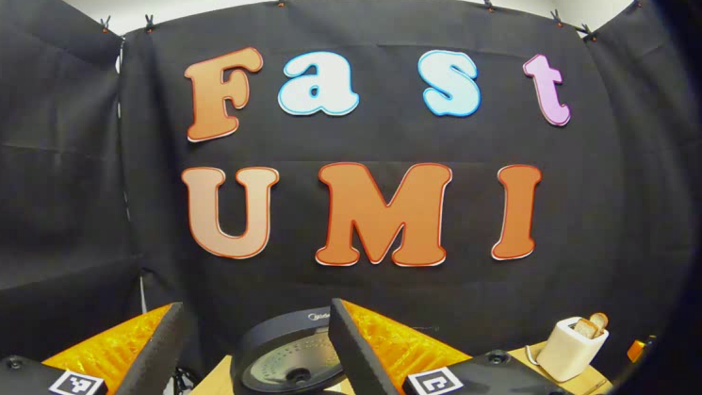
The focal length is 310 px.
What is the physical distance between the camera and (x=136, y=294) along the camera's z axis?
31.28 inches

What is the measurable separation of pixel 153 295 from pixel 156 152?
0.598 meters

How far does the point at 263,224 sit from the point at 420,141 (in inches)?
20.30

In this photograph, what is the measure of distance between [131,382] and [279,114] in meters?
0.843

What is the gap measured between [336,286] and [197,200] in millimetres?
513

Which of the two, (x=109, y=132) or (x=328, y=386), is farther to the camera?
(x=109, y=132)

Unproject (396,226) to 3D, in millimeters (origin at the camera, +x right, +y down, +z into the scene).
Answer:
(126, 89, 814)

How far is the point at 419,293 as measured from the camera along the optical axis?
0.825 metres

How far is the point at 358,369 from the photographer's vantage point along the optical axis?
0.106 m

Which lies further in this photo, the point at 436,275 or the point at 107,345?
the point at 436,275

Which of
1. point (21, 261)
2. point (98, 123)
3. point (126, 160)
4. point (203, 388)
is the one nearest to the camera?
point (21, 261)

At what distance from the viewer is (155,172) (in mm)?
836

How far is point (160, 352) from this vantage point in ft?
0.286

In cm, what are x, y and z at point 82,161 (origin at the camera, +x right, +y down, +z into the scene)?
(-75.4, -11.0, 60.1)

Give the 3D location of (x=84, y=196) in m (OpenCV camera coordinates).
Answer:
(-0.739, 0.010, 0.603)

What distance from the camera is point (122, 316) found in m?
0.707

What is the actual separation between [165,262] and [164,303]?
0.189 metres

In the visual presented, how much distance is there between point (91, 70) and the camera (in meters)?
0.627

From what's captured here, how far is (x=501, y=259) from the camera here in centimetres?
82.7

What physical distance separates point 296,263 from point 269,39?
31.37 inches

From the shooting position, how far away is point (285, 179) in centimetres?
81.3

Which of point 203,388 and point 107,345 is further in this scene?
point 203,388

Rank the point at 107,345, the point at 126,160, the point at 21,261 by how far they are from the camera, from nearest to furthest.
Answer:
the point at 107,345 < the point at 21,261 < the point at 126,160
